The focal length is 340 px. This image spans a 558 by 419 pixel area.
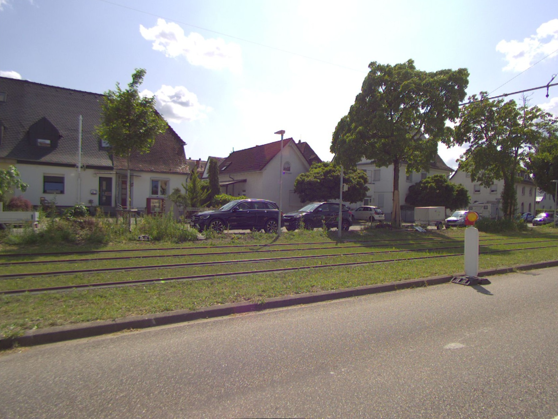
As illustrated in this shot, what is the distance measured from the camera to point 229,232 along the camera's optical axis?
56.6 ft

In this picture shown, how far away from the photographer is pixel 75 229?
40.3 ft

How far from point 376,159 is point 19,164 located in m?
23.5

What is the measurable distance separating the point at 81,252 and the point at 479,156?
3217 cm

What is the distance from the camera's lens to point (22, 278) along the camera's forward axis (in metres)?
6.83

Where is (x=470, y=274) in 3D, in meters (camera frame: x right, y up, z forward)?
(4.27, -1.39, 7.73)

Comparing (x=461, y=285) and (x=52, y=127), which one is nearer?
(x=461, y=285)

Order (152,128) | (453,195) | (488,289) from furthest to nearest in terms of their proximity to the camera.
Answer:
(453,195)
(152,128)
(488,289)

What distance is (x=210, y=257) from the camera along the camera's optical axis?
1020 centimetres

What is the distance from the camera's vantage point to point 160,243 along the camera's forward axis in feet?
41.0

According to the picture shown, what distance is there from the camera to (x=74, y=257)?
954cm

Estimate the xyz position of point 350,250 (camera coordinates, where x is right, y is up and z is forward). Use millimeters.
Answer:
(2562, -1409, 12304)

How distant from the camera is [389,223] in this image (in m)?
21.8

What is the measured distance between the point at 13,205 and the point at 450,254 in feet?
69.6

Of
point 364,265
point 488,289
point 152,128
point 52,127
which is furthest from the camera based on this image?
point 52,127

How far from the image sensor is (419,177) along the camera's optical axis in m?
40.2

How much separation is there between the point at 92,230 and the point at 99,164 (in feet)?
46.4

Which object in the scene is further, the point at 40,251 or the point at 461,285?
the point at 40,251

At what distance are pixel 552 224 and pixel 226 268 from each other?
3967cm

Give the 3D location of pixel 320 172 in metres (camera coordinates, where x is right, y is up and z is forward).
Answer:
(3.62, 3.13, 30.11)

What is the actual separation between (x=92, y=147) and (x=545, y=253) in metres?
27.4

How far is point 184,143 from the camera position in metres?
29.9

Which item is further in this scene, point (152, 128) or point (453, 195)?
point (453, 195)
